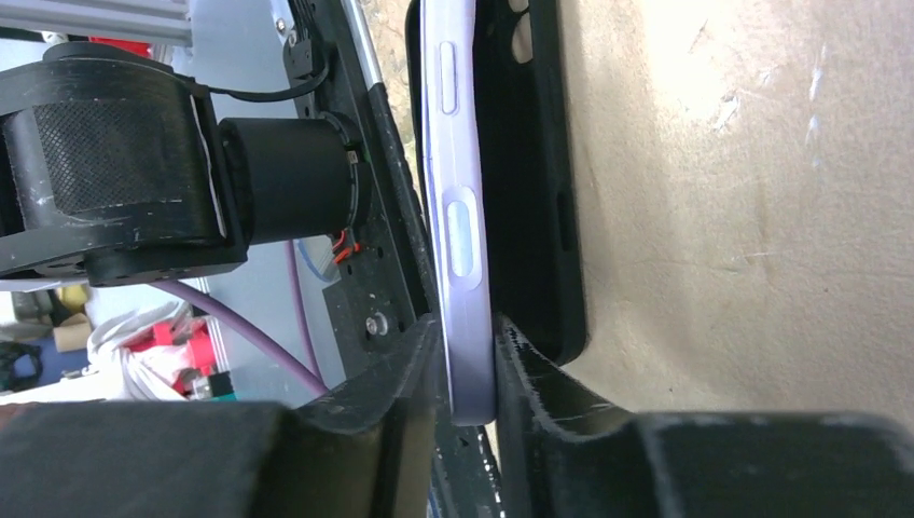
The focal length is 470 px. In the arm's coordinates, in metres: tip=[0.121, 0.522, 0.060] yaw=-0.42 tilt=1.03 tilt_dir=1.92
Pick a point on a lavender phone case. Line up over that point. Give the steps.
Lavender phone case: at (465, 337)
Spot straight below the gripper: (541, 325)
Error right in the picture ≈ 0.023 m, after correcting for the viewing angle (in raw pixels, the point is left of the landing spot)
Error up in the picture ≈ 0.012 m, after correcting for the viewing angle (in raw pixels, the point is below the landing spot)
Picture right, in the arm's axes = (cos(yaw), sin(yaw)) = (cos(-0.42), sin(-0.42)) = (0.913, -0.408)
Picture up, in the arm's axes = (-sin(yaw), cos(yaw)) = (0.408, 0.913)
Move = error right × picture right + error up × picture up = 0.023 × (0.913, -0.408) + 0.012 × (0.408, 0.913) = (0.026, 0.002) m
New position = tip + move = (0.121, 0.522) + (0.026, 0.002) = (0.147, 0.524) m
Distance to move = √(0.026² + 0.002²) = 0.026 m
Lined up before the move (within 0.02 m)? 0.026 ≥ 0.02, so no
